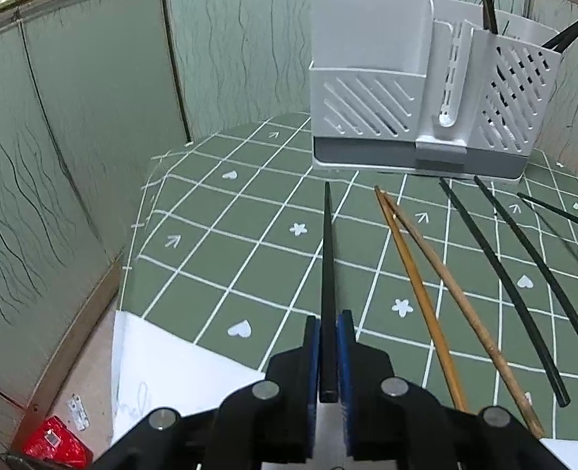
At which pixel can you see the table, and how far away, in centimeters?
(229, 232), 28.0 centimeters

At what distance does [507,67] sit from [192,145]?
0.365 m

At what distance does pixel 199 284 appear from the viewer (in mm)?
242

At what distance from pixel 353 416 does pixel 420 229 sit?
22.5 centimetres

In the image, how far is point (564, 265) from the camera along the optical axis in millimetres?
219

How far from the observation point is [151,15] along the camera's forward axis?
687 mm

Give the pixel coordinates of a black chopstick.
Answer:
[327,254]

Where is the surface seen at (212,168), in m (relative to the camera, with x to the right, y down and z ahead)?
(-0.085, -0.073, 0.351)

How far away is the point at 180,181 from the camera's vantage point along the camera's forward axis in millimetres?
333

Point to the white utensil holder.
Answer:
[421,103]

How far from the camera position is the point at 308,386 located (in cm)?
8.1

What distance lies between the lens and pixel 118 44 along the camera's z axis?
2.040 ft

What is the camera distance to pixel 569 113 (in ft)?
1.760

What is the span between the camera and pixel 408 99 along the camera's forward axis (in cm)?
26.7

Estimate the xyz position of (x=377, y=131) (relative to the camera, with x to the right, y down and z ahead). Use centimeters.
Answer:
(8.3, -10.1, 30.0)

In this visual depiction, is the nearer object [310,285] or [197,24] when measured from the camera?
[310,285]

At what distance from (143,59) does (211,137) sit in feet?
1.813

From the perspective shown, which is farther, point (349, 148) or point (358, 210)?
point (349, 148)

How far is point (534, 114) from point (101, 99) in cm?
81.5

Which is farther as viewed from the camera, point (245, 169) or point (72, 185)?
point (72, 185)
